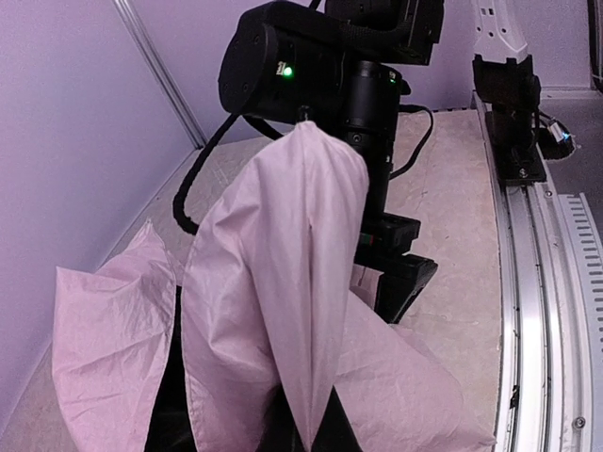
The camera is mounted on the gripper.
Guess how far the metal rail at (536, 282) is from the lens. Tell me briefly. About 277 millimeters.
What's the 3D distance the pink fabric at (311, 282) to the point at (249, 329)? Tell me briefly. Close to 22 millimeters.
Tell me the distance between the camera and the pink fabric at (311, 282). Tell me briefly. Maybe 74 millimeters.
